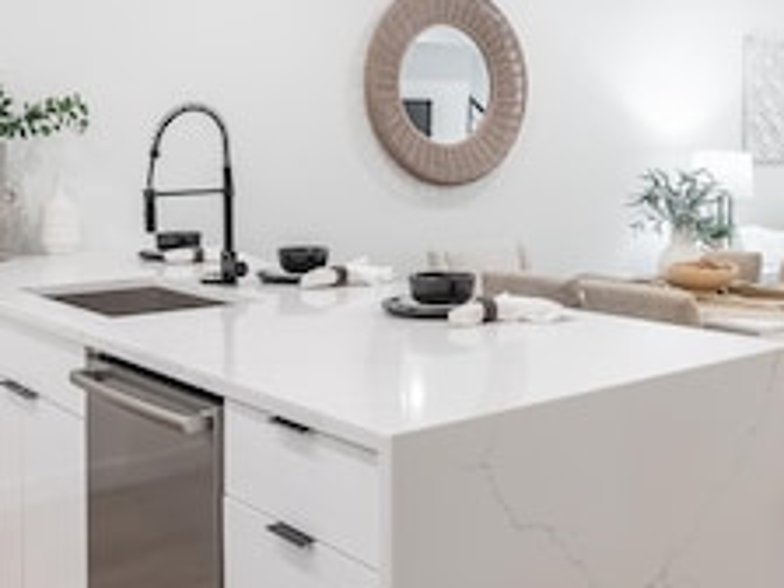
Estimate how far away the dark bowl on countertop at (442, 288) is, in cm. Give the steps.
Edges: (407, 288), (476, 288)
True size ≈ 15.5 cm
Size in the image = 476 - 407 = 69 px
Focal length ≈ 1000 px
Distance = focal length · true size / size in the image = 1000 · 15.5 / 69 = 224.6 cm
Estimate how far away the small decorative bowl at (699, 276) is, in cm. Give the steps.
Edges: (663, 273), (735, 278)
True size ≈ 30.3 cm
Size in the image = √((735 - 663)² + (278 - 273)²) = 72 px
Distance = focal length · true size / size in the image = 1000 · 30.3 / 72 = 420.8 cm
